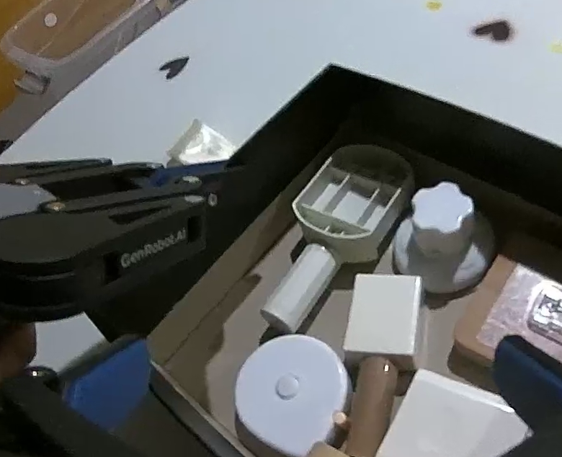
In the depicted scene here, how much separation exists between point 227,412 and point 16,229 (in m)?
0.144

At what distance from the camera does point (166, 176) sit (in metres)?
0.236

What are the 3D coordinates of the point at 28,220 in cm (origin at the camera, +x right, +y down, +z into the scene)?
(-8.1, -0.2, 15.7)

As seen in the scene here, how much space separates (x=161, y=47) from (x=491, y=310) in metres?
0.393

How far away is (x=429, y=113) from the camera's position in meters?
0.246

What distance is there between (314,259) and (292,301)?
2.5cm

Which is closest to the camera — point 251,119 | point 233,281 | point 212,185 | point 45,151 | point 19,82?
point 212,185

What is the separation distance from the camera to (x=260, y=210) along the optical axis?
0.284 meters

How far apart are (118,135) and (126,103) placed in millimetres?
41

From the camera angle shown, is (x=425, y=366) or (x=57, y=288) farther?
(x=425, y=366)

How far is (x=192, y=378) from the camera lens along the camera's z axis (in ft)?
0.875

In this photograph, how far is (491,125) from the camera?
0.219 m

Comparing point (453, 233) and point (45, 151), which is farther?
point (45, 151)

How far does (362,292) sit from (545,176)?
0.323 feet

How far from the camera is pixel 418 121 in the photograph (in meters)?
0.256

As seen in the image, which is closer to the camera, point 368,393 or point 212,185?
point 368,393

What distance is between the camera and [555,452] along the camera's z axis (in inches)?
2.41

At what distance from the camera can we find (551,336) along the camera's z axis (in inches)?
8.11

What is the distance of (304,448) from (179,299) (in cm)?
9.9

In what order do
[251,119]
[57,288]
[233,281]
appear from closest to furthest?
[57,288] → [233,281] → [251,119]

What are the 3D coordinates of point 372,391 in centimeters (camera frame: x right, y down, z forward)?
(3.8, 7.0, 21.8)

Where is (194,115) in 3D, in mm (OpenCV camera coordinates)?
(-67, -85, 401)

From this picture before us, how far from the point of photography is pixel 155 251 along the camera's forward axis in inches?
6.98
